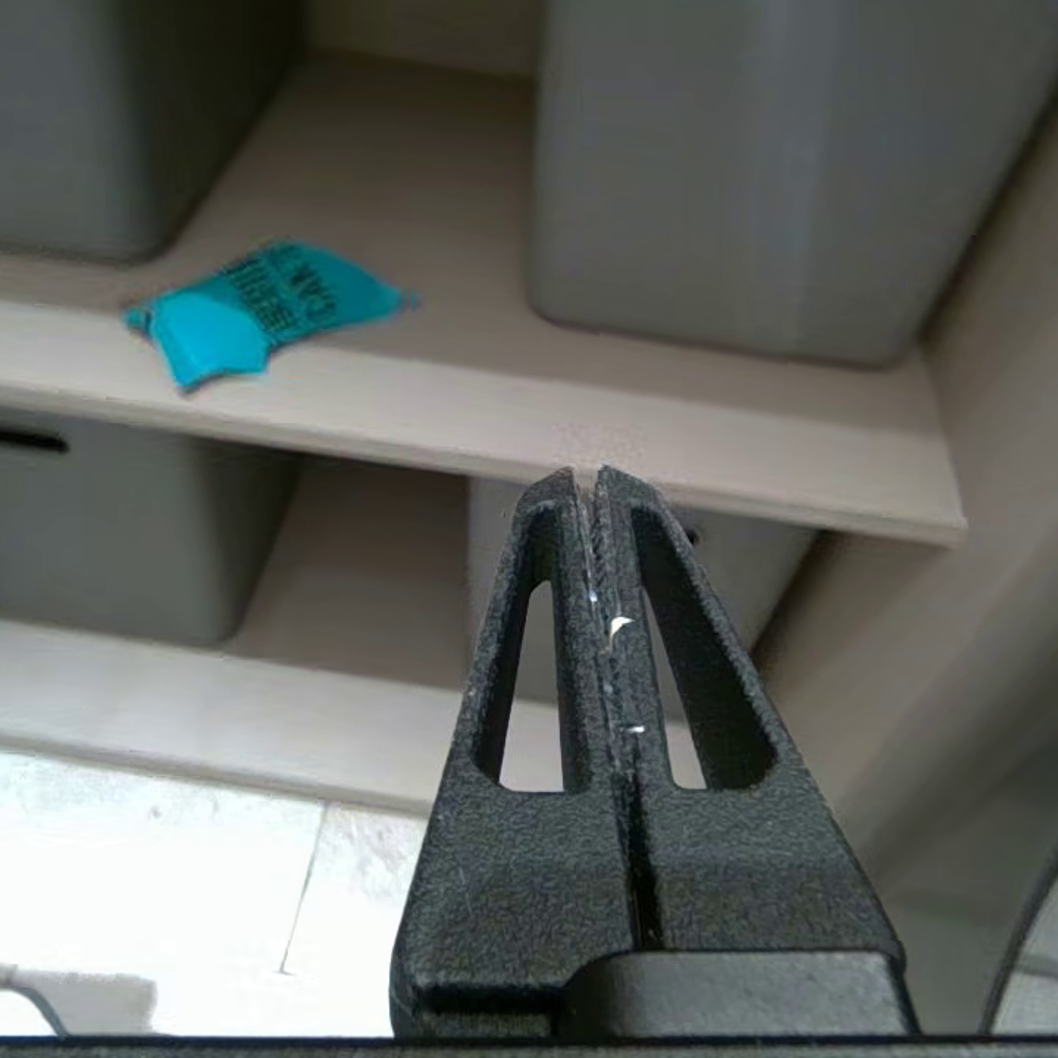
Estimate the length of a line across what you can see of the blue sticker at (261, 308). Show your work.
True span ≈ 12.4 cm
Opposite edges: (161, 351), (359, 267)
Apparent span = √((359 − 161)² + (351 − 267)²) = 215 px
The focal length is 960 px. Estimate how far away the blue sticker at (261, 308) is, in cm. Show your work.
Distance = focal length × true span ÷ apparent span = 960 × 12.4 ÷ 215 = 55.4 cm
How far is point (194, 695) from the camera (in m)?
0.83
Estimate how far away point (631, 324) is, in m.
0.56
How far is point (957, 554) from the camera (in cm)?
50.2
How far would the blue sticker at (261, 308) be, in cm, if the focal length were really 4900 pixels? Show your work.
Distance = focal length × true span ÷ apparent span = 4900 × 12.4 ÷ 215 = 282.6 cm
